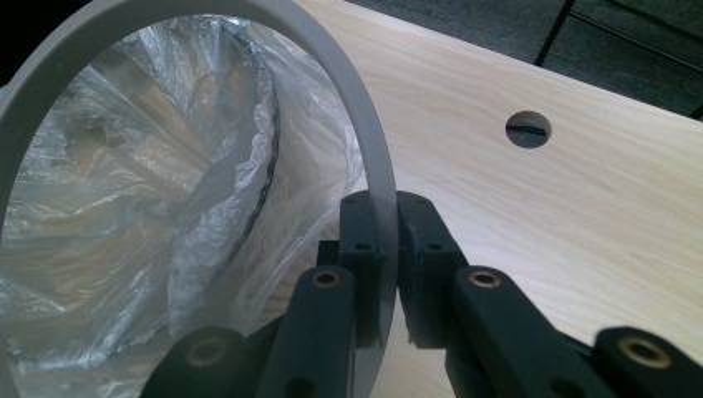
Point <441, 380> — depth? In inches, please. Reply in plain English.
The camera sees point <441, 380> at a depth of 13.7 inches.
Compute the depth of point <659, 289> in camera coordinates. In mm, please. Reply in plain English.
The depth of point <659, 289> is 339 millimeters.
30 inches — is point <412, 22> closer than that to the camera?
no
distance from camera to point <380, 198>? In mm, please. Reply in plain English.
Point <380, 198> appears at a camera distance of 104 millimeters.
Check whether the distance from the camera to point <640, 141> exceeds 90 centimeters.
no
